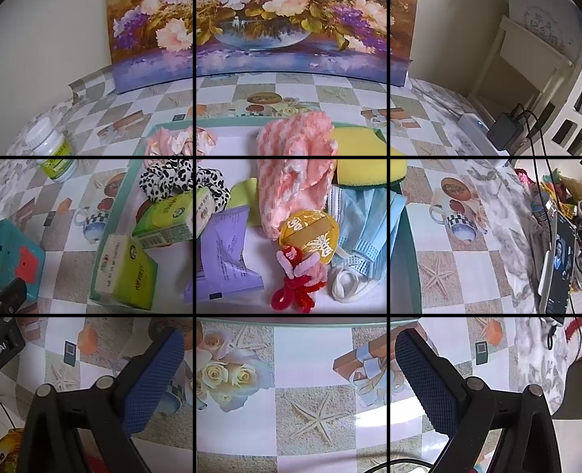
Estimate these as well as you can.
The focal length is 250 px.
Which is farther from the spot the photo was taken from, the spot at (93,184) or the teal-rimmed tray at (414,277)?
the spot at (93,184)

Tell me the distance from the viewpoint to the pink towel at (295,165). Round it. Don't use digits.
twenty centimetres

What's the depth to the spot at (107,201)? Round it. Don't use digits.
twenty-five centimetres

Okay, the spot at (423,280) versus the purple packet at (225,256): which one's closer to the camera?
the purple packet at (225,256)

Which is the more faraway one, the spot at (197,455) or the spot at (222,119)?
the spot at (222,119)

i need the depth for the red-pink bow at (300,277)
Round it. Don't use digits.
nineteen centimetres

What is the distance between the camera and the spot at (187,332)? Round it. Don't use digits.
nineteen centimetres

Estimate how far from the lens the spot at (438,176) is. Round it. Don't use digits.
thirty centimetres

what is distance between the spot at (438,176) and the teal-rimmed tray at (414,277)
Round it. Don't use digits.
eighteen centimetres

